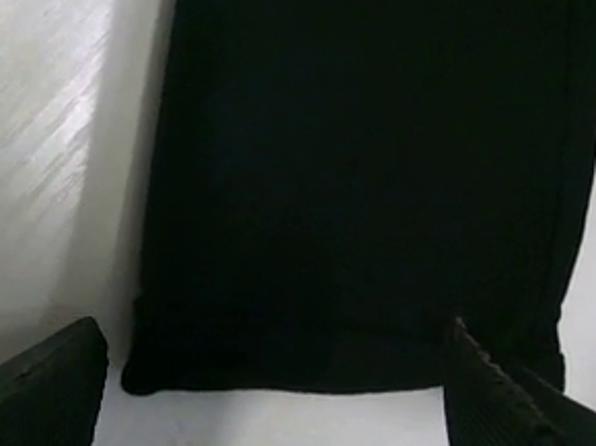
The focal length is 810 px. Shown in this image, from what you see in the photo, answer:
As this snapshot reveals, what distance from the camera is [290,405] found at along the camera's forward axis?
19.6 centimetres

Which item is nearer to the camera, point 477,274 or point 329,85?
point 329,85

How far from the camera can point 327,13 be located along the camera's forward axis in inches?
7.16

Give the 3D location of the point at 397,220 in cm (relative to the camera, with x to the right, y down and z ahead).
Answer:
(2.6, 0.0, 21.1)

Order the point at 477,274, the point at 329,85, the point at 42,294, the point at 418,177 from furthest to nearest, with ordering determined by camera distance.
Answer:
the point at 477,274, the point at 418,177, the point at 329,85, the point at 42,294

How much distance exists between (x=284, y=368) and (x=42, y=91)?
0.085 m

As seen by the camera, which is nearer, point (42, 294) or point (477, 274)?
point (42, 294)

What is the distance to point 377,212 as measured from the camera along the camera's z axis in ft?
0.671

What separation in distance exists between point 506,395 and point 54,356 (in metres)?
0.068

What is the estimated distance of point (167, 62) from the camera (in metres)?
0.157

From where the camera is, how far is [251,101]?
17.0 centimetres

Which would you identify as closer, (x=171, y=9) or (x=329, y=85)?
(x=171, y=9)

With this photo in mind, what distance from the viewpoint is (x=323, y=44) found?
18.2cm

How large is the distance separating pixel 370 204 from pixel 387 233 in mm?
11

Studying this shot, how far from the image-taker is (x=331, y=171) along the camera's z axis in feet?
0.624

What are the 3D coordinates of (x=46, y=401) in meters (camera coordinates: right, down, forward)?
(-0.037, 0.026, 0.117)

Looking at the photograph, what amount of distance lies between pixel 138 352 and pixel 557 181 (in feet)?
0.547

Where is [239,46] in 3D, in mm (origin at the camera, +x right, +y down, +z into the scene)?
(-12, -36, 165)

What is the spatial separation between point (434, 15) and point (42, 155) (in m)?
0.113

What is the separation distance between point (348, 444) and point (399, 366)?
2.5 cm

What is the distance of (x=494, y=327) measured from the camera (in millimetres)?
251

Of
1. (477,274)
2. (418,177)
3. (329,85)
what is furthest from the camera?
(477,274)

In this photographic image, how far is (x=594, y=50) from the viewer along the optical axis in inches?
11.04
